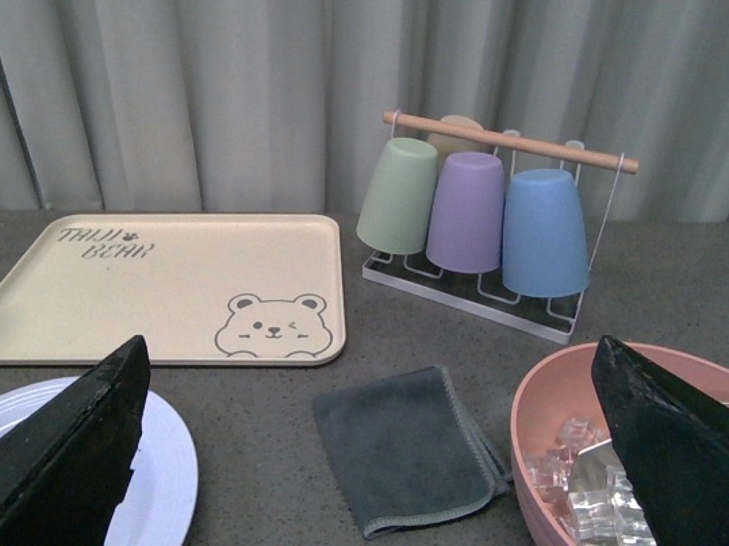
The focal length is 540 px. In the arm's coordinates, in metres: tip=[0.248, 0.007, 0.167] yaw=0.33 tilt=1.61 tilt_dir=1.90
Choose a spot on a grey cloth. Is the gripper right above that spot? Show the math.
Grey cloth: pixel (413, 458)
Where the gripper would land: below the image
Error right in the image ≈ 0.061 m
Error up in the image ≈ 0.204 m
Image right, in the arm's axes = (cos(yaw), sin(yaw)) = (cos(0.33), sin(0.33)) = (0.946, 0.324)
Image up, in the arm's axes = (-sin(yaw), cos(yaw)) = (-0.324, 0.946)
Move = error right × image right + error up × image up = 0.061 × (0.946, 0.324) + 0.204 × (-0.324, 0.946) = (-0.008, 0.213) m
Goal = tip + move = (0.248, 0.007) + (-0.008, 0.213) = (0.240, 0.220) m
Length of the move = √((-0.008)² + 0.213²) = 0.213 m
Lined up (within 0.02 m)? 0.213 ≥ 0.02, so no
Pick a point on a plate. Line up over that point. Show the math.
Plate: pixel (154, 512)
Where the gripper would land: below the image
Error right in the image ≈ -0.121 m
Error up in the image ≈ 0.149 m
Image right, in the arm's axes = (cos(yaw), sin(yaw)) = (cos(0.33), sin(0.33)) = (0.946, 0.324)
Image up, in the arm's axes = (-sin(yaw), cos(yaw)) = (-0.324, 0.946)
Move = error right × image right + error up × image up = -0.121 × (0.946, 0.324) + 0.149 × (-0.324, 0.946) = (-0.163, 0.102) m
Goal = tip + move = (0.248, 0.007) + (-0.163, 0.102) = (0.085, 0.109) m
Length of the move = √((-0.163)² + 0.102²) = 0.192 m
Lined up before moving (within 0.02 m)? 0.192 ≥ 0.02, so no
